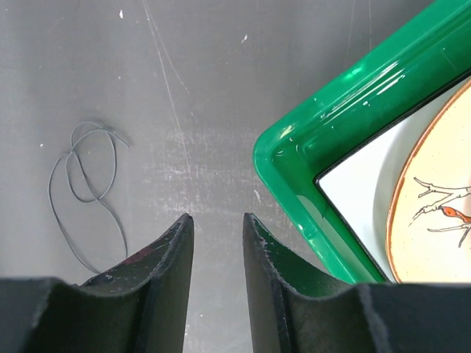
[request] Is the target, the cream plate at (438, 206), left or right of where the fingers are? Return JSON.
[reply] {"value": "right"}
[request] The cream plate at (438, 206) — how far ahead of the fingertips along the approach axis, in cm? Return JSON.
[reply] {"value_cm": 2.5}
